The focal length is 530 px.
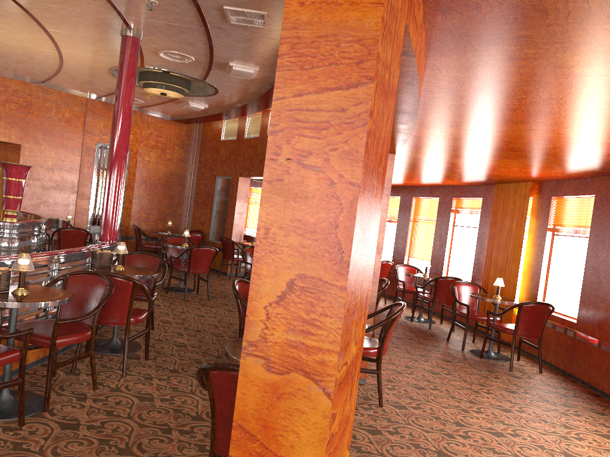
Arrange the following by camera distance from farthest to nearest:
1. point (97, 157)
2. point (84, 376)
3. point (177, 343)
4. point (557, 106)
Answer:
point (97, 157) → point (177, 343) → point (84, 376) → point (557, 106)

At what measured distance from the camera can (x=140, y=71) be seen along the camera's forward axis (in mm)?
7931

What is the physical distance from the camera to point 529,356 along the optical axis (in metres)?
6.72

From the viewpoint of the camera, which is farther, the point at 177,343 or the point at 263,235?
the point at 177,343

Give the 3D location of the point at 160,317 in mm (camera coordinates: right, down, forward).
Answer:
(-1725, 976, 6309)

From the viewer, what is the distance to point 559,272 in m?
6.48

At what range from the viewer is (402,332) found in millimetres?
7273

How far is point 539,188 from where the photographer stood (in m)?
6.96

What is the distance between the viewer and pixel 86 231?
26.6ft

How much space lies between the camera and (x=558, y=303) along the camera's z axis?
642 cm

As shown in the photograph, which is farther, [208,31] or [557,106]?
[208,31]

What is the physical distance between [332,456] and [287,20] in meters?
1.17

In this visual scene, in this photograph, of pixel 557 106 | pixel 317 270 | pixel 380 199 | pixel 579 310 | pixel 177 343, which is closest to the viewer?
pixel 317 270

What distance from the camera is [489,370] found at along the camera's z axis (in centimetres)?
576

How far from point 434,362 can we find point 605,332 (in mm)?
1737

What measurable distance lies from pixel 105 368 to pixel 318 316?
136 inches

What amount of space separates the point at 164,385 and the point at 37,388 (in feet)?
2.85

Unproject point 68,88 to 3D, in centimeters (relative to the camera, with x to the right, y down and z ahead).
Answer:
(-438, -272, 976)

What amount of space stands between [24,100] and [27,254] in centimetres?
731

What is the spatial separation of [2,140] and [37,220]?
2.52 m

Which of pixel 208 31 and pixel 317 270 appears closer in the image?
pixel 317 270

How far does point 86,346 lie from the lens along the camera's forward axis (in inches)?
179

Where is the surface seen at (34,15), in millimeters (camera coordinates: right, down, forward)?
(-2933, -2387, 5722)
